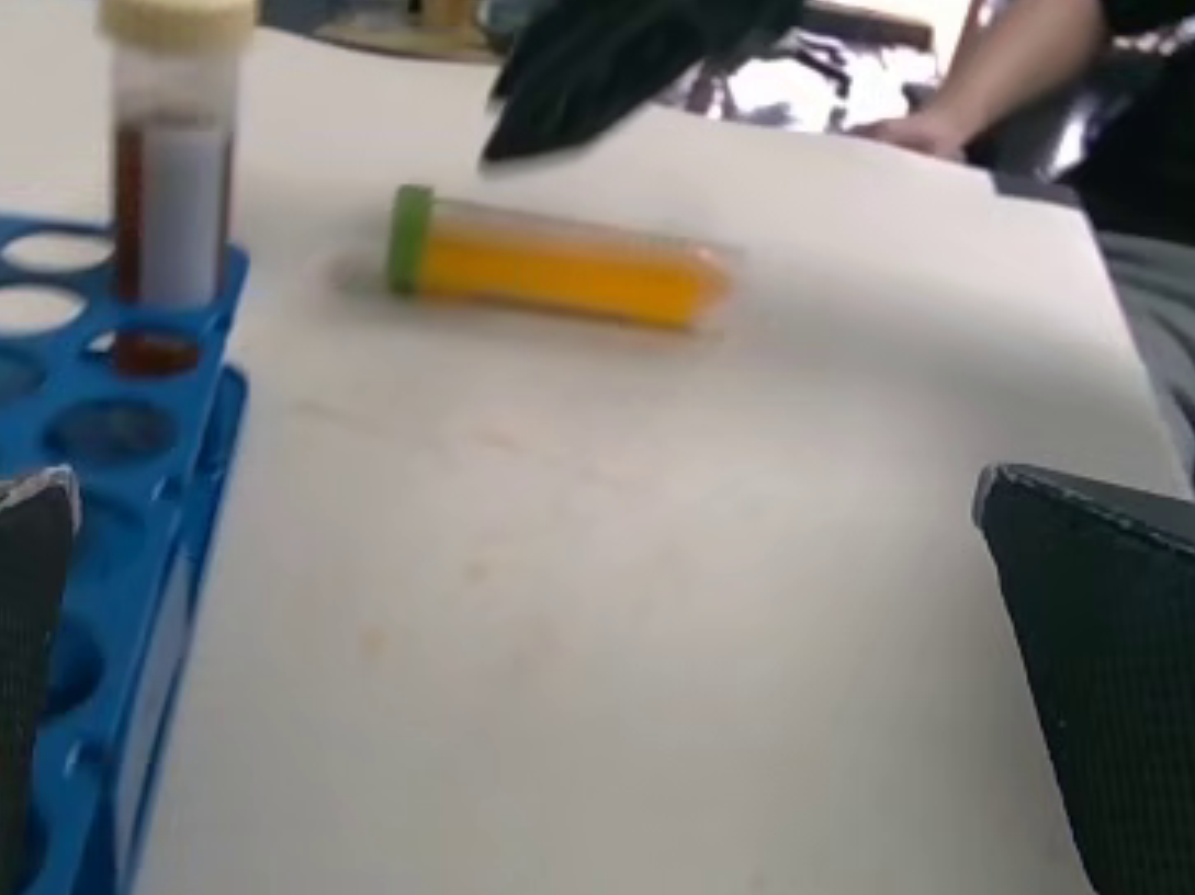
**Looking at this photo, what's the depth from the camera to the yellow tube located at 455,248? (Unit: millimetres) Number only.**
417

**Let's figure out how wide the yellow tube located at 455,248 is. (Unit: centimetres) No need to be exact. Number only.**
3

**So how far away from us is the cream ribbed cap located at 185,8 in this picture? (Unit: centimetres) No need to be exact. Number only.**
27

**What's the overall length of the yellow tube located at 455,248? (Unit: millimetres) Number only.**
110

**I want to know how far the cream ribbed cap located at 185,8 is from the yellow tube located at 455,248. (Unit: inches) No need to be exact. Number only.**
6

